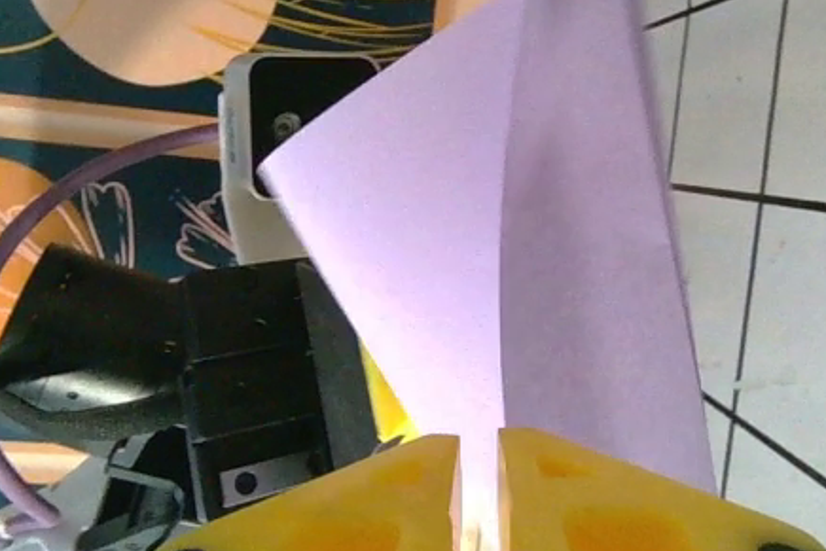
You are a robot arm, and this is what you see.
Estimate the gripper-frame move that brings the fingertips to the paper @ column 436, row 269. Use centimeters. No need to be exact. 1 left, then 0 up, then 4 forward
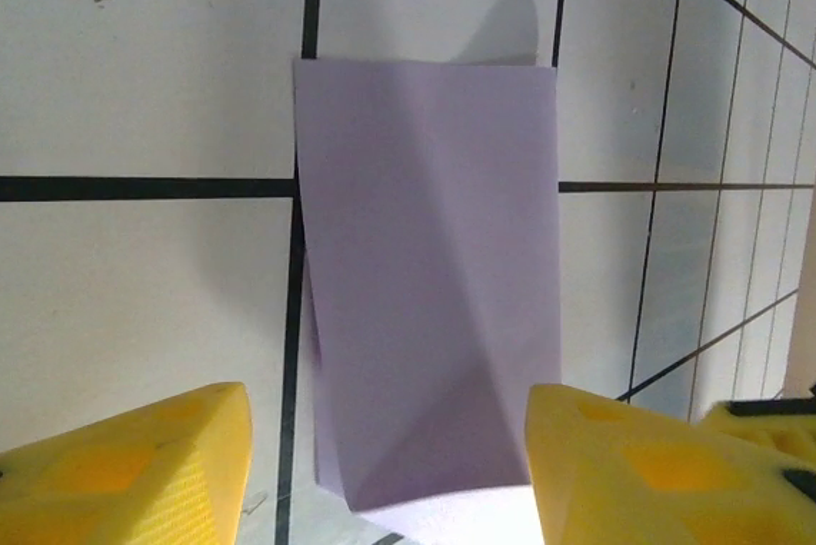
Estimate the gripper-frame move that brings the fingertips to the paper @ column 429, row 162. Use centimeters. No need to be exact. 1 right, then 2 up, then 7 forward
